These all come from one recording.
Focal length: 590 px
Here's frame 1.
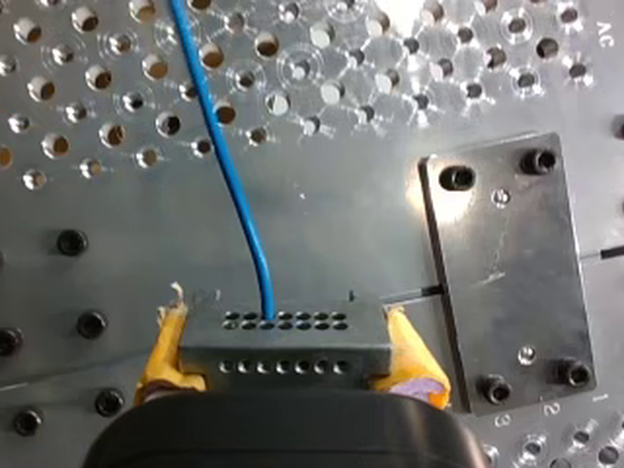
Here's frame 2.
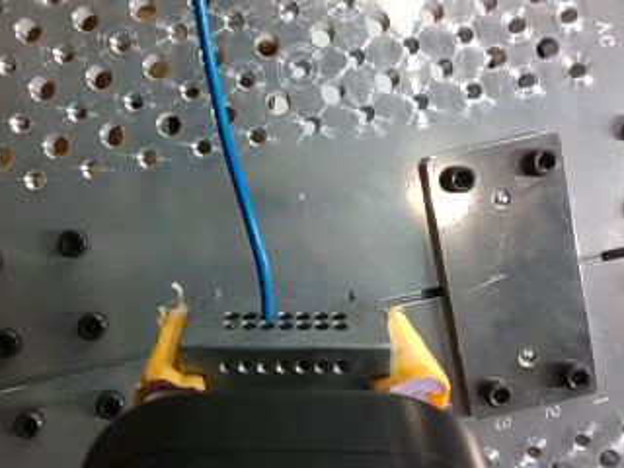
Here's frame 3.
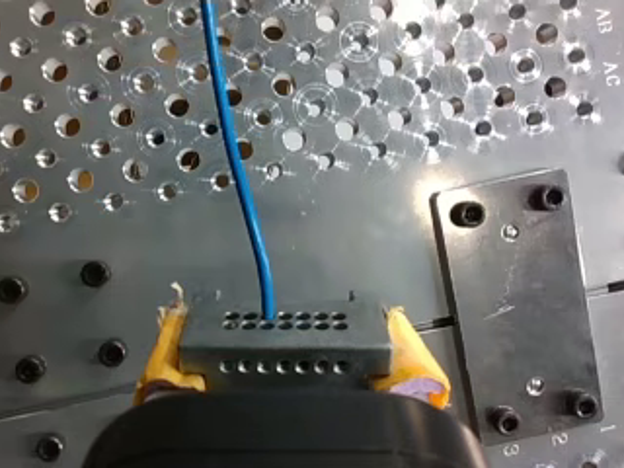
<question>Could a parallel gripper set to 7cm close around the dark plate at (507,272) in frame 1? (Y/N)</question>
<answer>Y.</answer>
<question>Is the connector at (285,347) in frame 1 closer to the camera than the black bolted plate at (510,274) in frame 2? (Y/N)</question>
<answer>Y.</answer>
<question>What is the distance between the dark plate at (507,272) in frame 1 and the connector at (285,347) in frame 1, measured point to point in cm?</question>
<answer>13.9cm.</answer>
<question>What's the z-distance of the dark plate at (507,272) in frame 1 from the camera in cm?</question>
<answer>21.9cm.</answer>
